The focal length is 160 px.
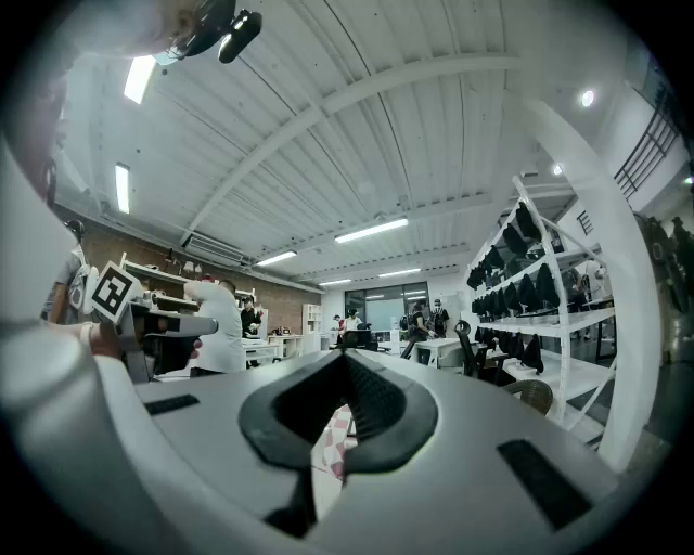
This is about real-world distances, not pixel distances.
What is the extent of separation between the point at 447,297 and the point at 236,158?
5925 millimetres

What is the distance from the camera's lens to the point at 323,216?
2677mm

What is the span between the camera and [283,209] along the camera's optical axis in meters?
2.468

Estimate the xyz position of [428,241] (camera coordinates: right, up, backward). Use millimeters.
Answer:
(1881, 698, -3506)

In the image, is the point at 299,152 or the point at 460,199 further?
the point at 460,199

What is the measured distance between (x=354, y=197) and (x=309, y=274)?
11.674 feet

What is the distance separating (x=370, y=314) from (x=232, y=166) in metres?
5.218

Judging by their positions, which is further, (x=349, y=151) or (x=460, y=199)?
(x=460, y=199)

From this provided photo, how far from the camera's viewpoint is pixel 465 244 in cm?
359.9

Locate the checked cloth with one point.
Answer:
(332, 440)

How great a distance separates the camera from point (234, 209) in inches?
92.12

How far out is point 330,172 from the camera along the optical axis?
72.44 inches

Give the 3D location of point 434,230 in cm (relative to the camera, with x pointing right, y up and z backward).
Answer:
(177.4, 83.8, -305.2)

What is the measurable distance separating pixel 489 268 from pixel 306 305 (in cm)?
538.6

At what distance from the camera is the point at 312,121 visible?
1.064 metres

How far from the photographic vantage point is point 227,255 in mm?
3342

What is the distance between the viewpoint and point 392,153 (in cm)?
155.9

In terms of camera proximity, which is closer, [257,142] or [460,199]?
[257,142]
